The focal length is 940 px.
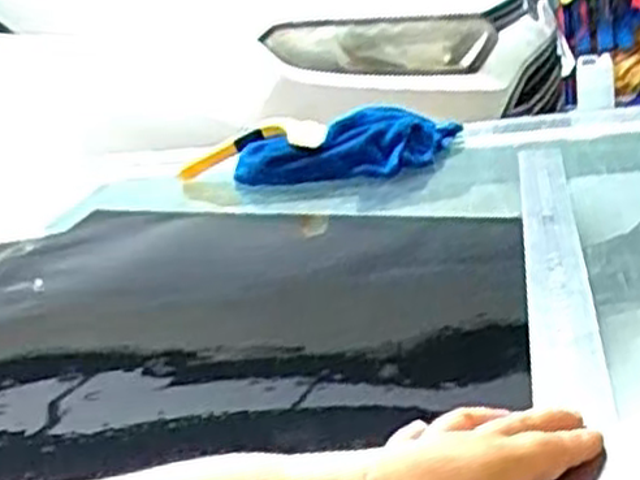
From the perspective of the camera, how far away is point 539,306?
556mm

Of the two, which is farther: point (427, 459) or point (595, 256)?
point (595, 256)

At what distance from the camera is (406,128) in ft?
2.932

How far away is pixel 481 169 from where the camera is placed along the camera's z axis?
879 mm

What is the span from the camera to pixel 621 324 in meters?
2.538

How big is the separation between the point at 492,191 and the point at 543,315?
347 millimetres

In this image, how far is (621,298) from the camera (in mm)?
2483

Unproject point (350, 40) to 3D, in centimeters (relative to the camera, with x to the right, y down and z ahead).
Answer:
(6.2, -40.6, 191.2)

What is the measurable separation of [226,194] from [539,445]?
0.635 metres

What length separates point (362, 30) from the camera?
1.870 m

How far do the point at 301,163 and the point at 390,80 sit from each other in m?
1.024

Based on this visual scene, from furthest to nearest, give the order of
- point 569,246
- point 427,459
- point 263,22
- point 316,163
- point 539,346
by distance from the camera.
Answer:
point 263,22 → point 316,163 → point 569,246 → point 539,346 → point 427,459

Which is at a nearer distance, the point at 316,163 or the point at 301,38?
the point at 316,163

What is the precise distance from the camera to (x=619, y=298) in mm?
2485

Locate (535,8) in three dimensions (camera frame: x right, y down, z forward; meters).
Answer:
(0.518, -0.558, 2.225)

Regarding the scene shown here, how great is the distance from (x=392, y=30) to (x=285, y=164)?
3.552ft

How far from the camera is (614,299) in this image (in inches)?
97.46

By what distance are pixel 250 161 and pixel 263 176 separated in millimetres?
23

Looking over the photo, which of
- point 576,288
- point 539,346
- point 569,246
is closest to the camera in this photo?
point 539,346

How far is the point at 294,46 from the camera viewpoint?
1945 mm

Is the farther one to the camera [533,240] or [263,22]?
[263,22]

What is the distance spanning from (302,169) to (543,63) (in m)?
1.425

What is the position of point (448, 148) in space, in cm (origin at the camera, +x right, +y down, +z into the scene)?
(12.7, -9.1, 92.8)
